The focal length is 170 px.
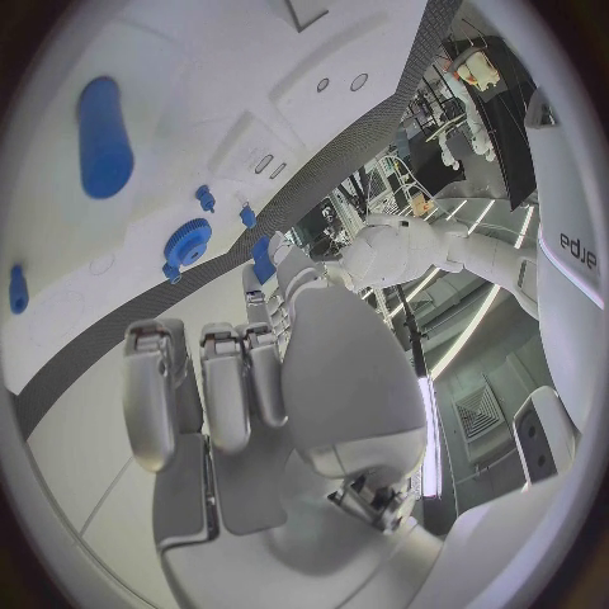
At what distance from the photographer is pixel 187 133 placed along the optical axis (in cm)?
7.4

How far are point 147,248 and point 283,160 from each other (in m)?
0.174

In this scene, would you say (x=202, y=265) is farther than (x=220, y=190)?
Yes

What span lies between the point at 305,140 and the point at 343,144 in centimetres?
14.0

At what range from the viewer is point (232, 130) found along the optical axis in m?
0.099

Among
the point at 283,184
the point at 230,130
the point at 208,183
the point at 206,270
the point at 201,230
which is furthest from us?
the point at 206,270

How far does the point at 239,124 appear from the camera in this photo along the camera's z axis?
98mm

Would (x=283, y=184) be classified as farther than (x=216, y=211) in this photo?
Yes

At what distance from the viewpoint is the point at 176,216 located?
0.132 meters

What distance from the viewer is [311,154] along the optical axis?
21.8 cm

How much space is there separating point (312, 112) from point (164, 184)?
5.63 inches

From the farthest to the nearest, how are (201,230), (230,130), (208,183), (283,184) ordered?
(283,184) → (201,230) → (208,183) → (230,130)

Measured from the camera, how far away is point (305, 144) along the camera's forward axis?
0.589 ft

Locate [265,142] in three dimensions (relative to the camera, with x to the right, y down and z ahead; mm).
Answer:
(-32, -125, 135)

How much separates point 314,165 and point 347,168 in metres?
0.212

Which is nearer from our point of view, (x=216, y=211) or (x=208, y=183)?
(x=208, y=183)

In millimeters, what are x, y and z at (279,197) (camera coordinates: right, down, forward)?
(-37, -168, 308)

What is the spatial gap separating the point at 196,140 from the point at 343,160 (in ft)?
1.200

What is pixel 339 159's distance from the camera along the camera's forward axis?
32.6cm

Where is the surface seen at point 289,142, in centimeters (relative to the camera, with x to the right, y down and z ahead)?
(-1.0, -14.5, 15.9)

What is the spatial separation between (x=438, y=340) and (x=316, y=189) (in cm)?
326.3

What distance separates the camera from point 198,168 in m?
0.107

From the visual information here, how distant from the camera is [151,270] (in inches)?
6.36
